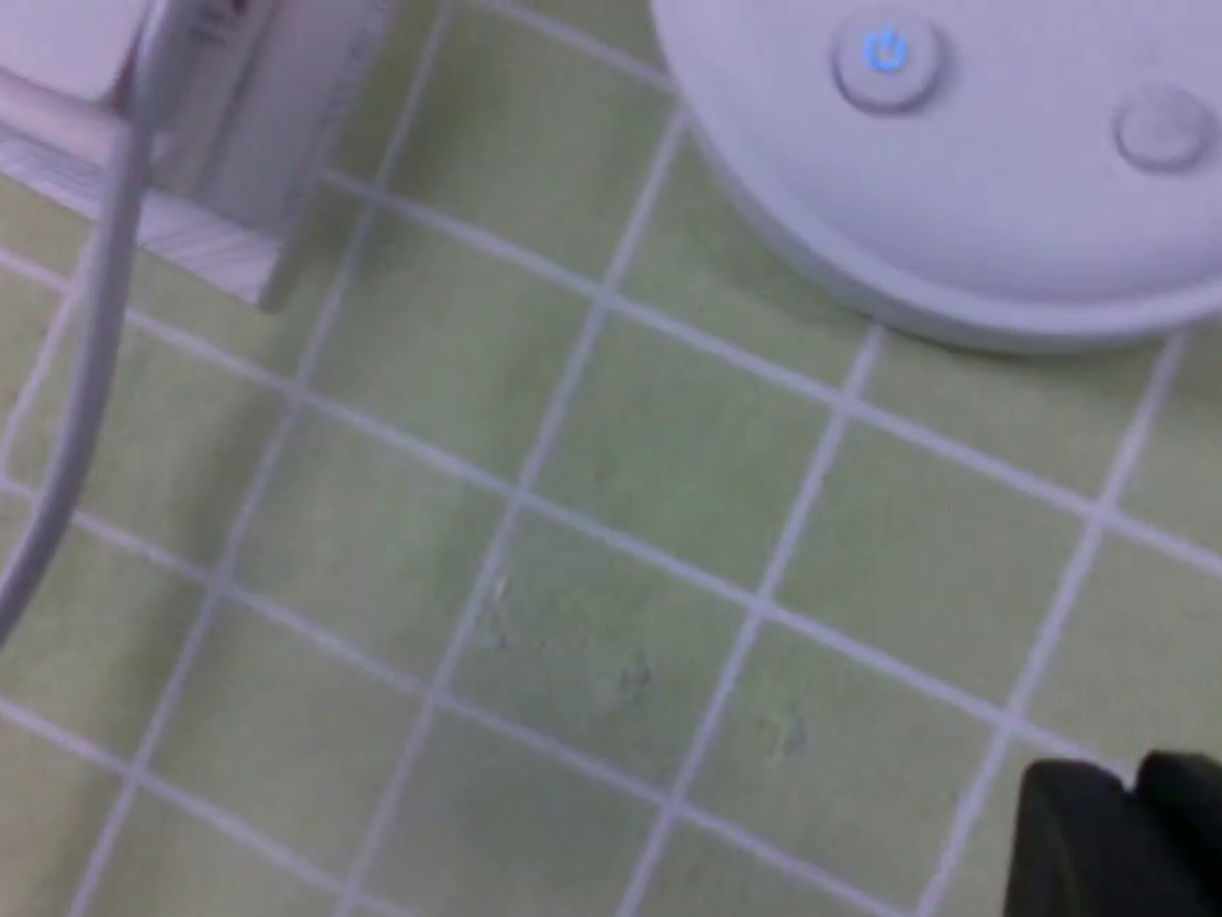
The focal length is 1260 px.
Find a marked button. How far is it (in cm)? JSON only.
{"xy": [893, 53], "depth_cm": 19.6}
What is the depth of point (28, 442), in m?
0.243
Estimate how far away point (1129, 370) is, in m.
0.225
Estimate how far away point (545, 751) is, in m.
0.234
